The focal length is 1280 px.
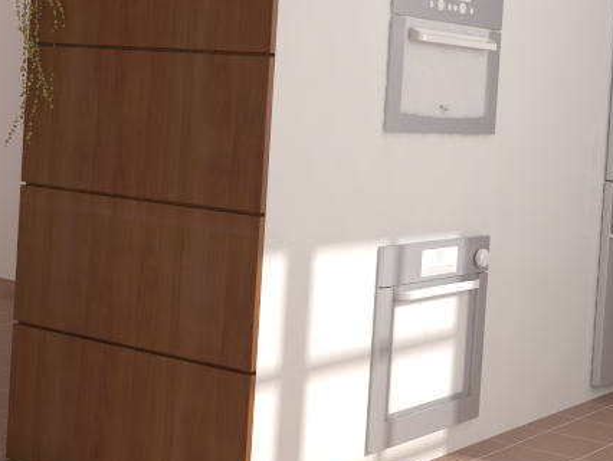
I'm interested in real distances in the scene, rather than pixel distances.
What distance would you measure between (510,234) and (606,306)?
0.79 metres

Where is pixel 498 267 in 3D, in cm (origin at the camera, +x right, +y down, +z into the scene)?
(64, 12, 421)

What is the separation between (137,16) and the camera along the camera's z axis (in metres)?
3.46

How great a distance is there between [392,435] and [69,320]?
0.97 meters

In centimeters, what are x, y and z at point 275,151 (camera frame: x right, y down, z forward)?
(-8, -20, 324)

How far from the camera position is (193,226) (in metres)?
3.37

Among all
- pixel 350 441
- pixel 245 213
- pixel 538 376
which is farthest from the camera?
pixel 538 376

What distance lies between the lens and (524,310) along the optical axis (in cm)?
438

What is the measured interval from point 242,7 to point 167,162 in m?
0.47

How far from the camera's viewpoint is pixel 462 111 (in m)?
3.91

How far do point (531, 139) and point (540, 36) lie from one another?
35cm

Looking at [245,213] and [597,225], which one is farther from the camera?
[597,225]

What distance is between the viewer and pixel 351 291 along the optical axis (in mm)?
3568

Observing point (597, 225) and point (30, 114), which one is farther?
point (597, 225)

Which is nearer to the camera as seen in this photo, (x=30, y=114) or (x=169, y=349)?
(x=169, y=349)

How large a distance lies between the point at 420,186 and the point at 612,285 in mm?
1383

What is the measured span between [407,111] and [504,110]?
58 centimetres

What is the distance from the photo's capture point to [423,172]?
379 cm

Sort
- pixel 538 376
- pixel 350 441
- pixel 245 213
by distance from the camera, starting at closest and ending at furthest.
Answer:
pixel 245 213 → pixel 350 441 → pixel 538 376

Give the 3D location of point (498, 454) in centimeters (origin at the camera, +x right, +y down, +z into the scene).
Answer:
(61, 71, 408)

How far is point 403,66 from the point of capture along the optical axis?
143 inches

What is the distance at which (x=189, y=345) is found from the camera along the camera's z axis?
11.1 ft

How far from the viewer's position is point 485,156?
4.07 m
